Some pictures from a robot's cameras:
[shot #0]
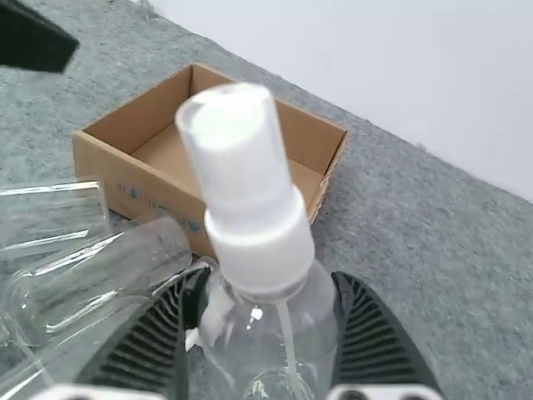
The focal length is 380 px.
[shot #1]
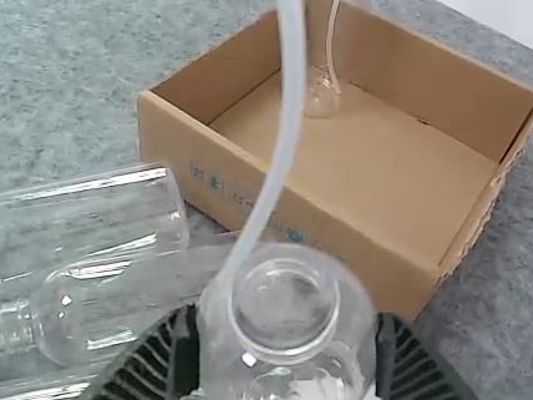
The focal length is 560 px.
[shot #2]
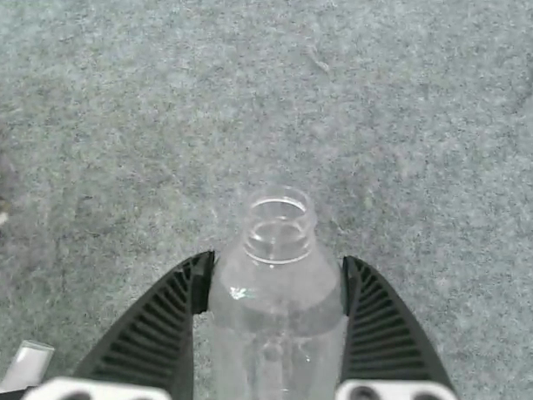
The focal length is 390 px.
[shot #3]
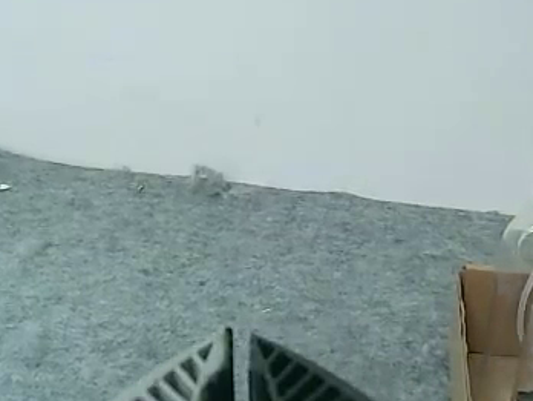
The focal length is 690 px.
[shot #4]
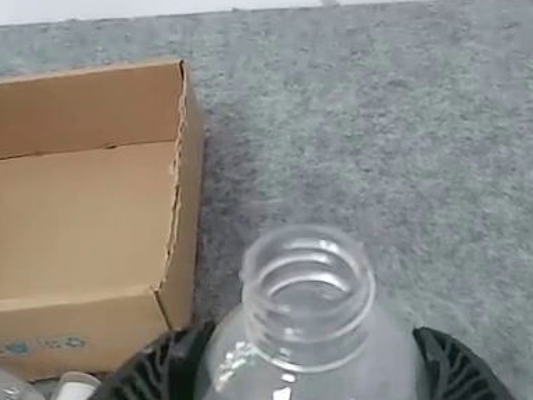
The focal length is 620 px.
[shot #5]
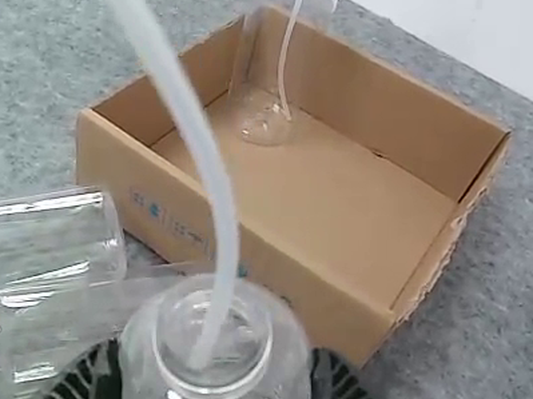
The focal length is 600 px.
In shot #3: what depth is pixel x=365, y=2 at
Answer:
44.4 cm
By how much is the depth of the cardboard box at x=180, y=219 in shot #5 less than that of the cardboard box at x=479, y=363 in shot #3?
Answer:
9.8 cm
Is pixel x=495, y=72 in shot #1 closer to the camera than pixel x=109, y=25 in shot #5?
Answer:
yes
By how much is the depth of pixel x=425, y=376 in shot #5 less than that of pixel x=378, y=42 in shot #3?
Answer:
18.2 cm
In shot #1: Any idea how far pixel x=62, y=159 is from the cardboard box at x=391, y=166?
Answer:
18.2 cm
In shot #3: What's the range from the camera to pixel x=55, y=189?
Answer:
53.1 cm
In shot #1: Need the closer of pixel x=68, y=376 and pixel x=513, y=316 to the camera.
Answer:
pixel x=68, y=376
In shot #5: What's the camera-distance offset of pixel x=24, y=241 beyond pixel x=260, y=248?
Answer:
3.8 cm
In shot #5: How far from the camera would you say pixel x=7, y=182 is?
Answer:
29.2 cm
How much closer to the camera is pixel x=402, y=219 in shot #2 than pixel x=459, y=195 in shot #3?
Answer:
22.5 cm
